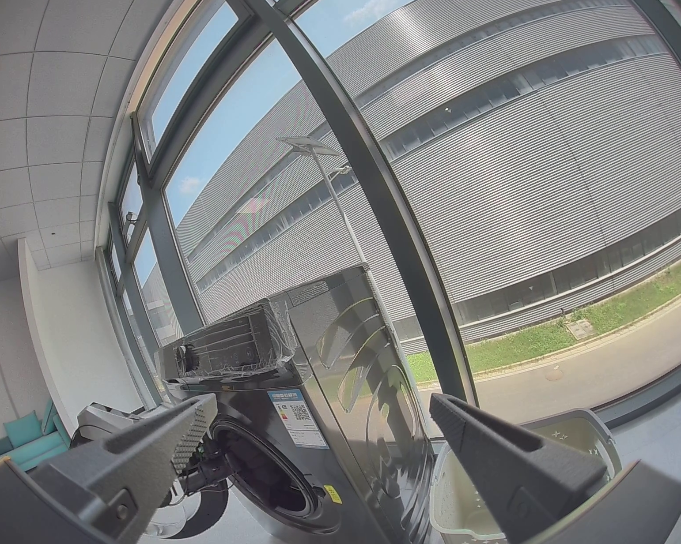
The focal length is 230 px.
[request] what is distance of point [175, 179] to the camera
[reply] 1.391 metres
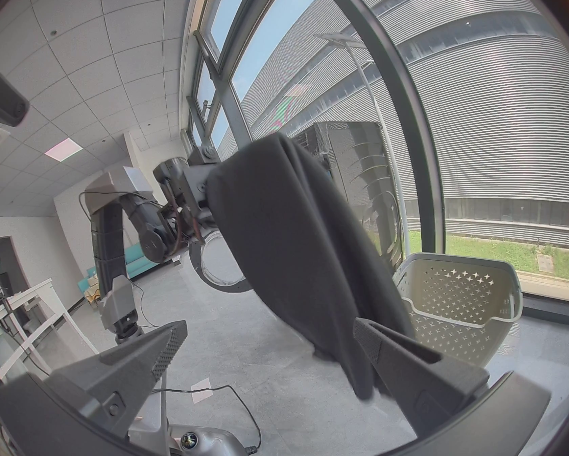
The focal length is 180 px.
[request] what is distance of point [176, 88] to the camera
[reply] 2.217 metres
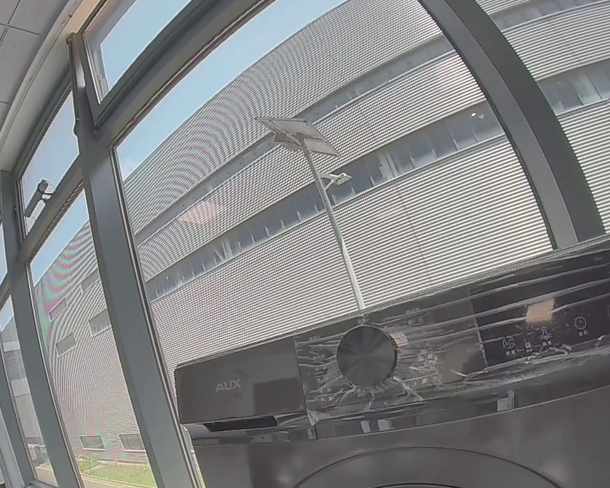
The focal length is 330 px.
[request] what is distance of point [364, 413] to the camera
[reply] 0.308 metres
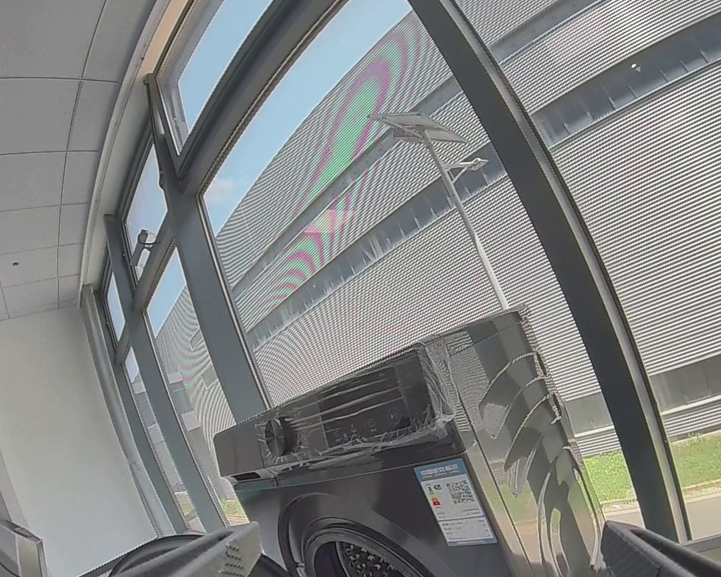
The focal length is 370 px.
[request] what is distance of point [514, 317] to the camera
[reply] 0.611 metres
